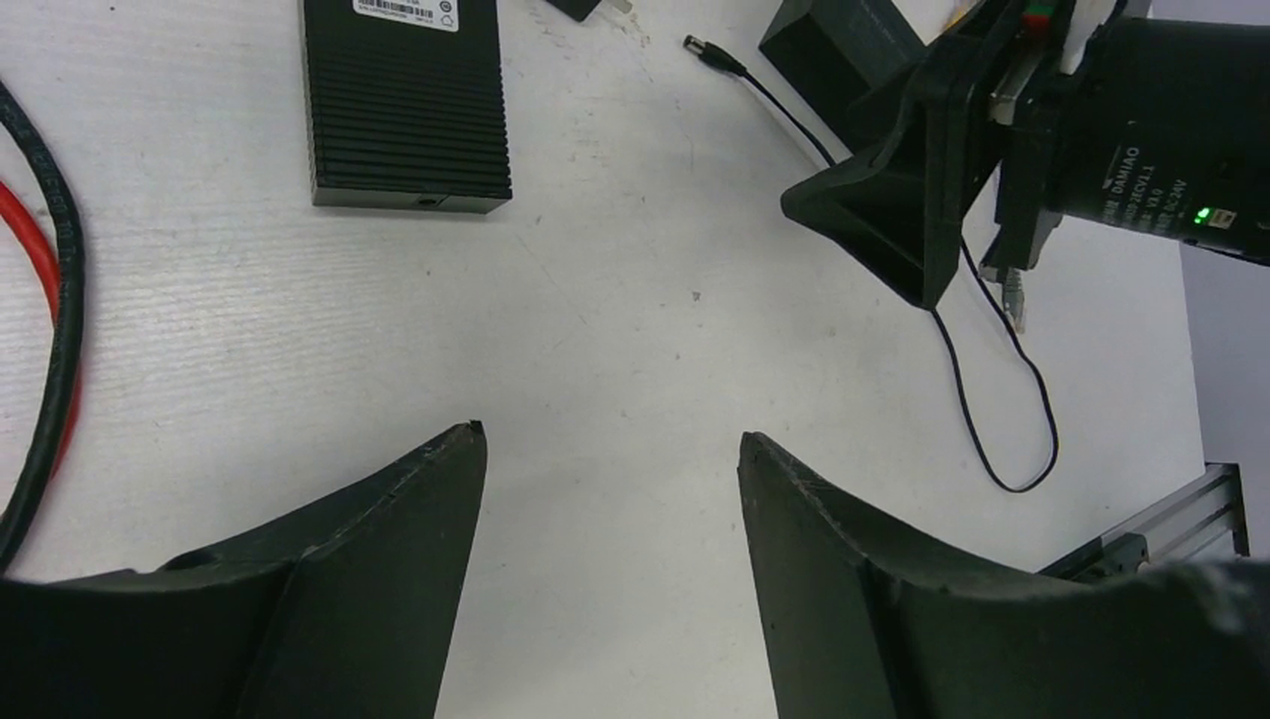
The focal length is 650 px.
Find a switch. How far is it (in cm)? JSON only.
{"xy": [406, 98], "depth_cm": 22.3}
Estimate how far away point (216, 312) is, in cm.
21.3
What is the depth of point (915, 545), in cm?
8.2
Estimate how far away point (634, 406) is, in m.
0.294
